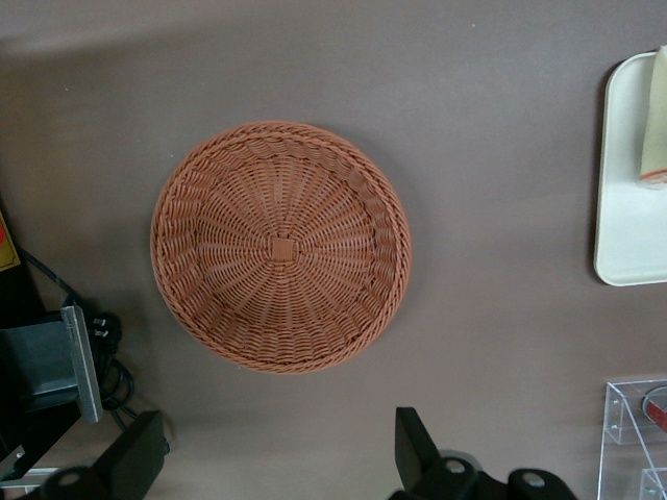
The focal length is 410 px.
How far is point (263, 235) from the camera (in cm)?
49.5
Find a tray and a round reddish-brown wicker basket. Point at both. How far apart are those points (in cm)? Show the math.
Tray: at (631, 239), depth ≈ 49.0 cm
Round reddish-brown wicker basket: at (281, 236), depth ≈ 49.6 cm
Difference across the image ≈ 42.6 cm
Depth difference = 49.6 − 49.0 = 0.6 cm
Total distance = √(difference across the image² + depth difference²) = √(42.6² + 0.6²) = 42.6 cm
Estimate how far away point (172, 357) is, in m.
0.544
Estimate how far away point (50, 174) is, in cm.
48.9
